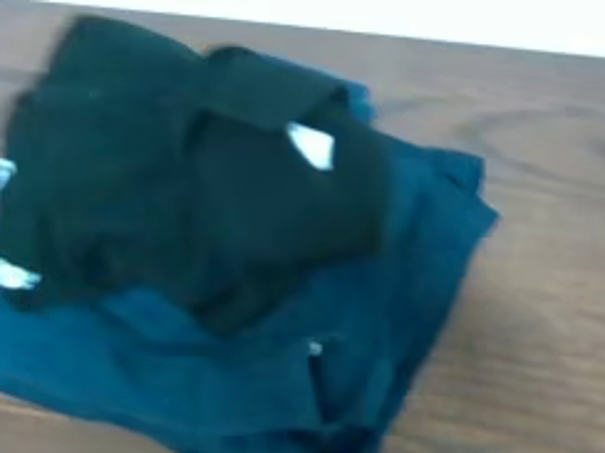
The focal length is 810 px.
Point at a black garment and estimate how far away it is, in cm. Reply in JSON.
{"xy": [167, 194], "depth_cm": 40.8}
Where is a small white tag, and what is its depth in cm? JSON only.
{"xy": [316, 144], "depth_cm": 46.0}
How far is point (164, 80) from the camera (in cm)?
44.4
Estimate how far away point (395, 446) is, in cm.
47.9
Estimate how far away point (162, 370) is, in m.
0.408
